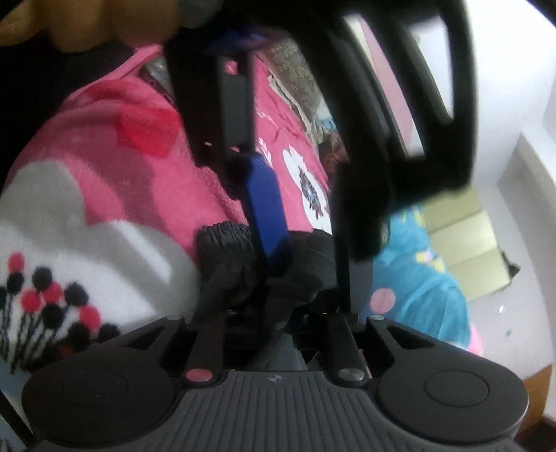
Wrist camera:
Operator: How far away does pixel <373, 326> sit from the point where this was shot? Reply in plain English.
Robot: It's roughly 7.9 cm from the lens.
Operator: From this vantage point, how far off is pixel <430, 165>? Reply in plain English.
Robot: Somewhere near 6.1 cm.
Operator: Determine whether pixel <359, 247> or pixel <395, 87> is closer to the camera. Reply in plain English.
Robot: Pixel <359, 247> is in front.
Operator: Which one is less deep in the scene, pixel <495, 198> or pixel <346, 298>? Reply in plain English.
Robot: Pretty sure it's pixel <346, 298>.
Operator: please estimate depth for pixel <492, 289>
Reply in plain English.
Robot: Around 151.9 cm.
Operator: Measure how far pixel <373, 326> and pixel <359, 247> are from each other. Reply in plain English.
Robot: 2.8 cm or so.
